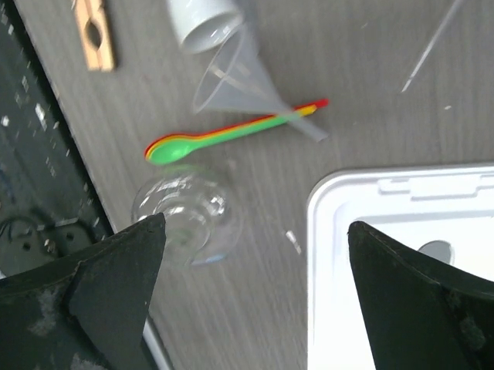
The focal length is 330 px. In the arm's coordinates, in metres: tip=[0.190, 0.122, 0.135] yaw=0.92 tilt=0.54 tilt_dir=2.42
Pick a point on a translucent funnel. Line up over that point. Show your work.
Translucent funnel: at (236, 89)
Spot straight below the gripper: (251, 153)
Gap right in the image ≈ -0.011 m
Gap up in the image ≈ 0.051 m
Image right, in the arm's axes = (cos(yaw), sin(yaw)) = (cos(0.92), sin(0.92)) = (0.606, 0.796)
Image up, in the arm's axes = (-sin(yaw), cos(yaw)) = (-0.796, 0.606)
Move = gap right * image right + gap up * image up = -0.011 * (0.606, 0.796) + 0.051 * (-0.796, 0.606) = (-0.047, 0.022) m
Goal = tip + move = (0.190, 0.122) + (-0.047, 0.022) = (0.143, 0.144) m
Distance to move = sqrt((-0.047)^2 + 0.022^2) = 0.052 m
Lined up to begin with (within 0.02 m)? 0.052 >= 0.02, so no
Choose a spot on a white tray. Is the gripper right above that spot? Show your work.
White tray: at (485, 207)
Spot straight below the gripper: (251, 153)
Gap right in the image ≈ 0.197 m
Gap up in the image ≈ -0.045 m
Image right, in the arm's axes = (cos(yaw), sin(yaw)) = (cos(0.92), sin(0.92)) = (0.606, 0.796)
Image up, in the arm's axes = (-sin(yaw), cos(yaw)) = (-0.796, 0.606)
Move = gap right * image right + gap up * image up = 0.197 * (0.606, 0.796) + (-0.045) * (-0.796, 0.606) = (0.155, 0.130) m
Goal = tip + move = (0.190, 0.122) + (0.155, 0.130) = (0.345, 0.252) m
Distance to move = sqrt(0.155^2 + 0.130^2) = 0.202 m
Lined up (within 0.02 m)? 0.202 >= 0.02, so no
